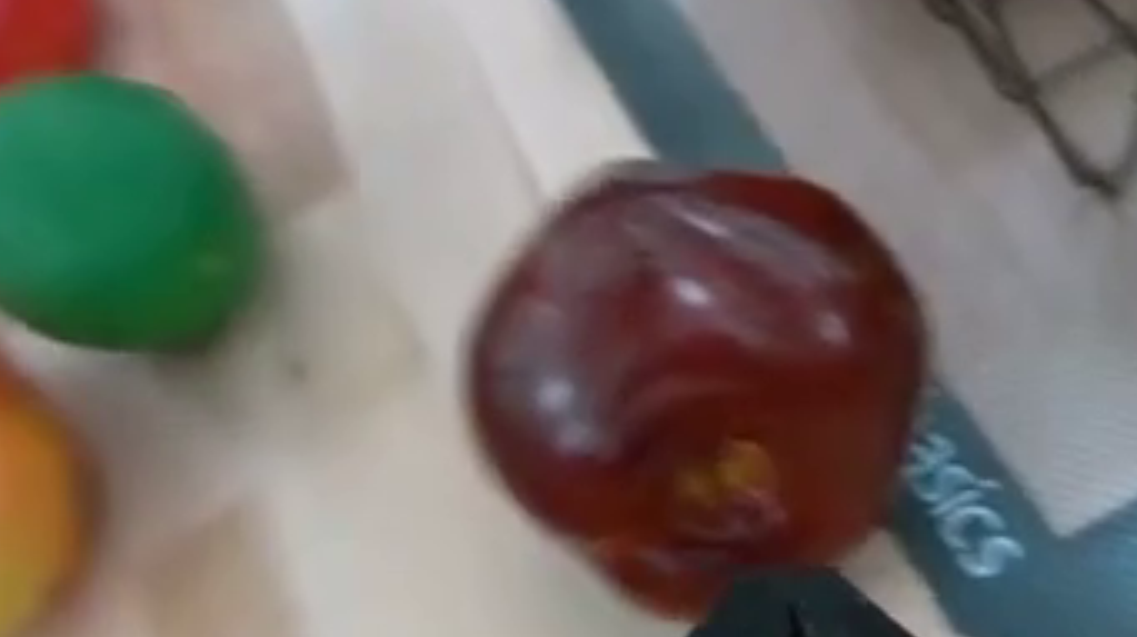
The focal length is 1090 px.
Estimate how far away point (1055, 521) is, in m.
0.193
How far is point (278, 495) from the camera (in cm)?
25.7
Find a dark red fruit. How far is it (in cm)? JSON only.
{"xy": [698, 395], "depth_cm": 15.8}
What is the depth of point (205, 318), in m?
0.262
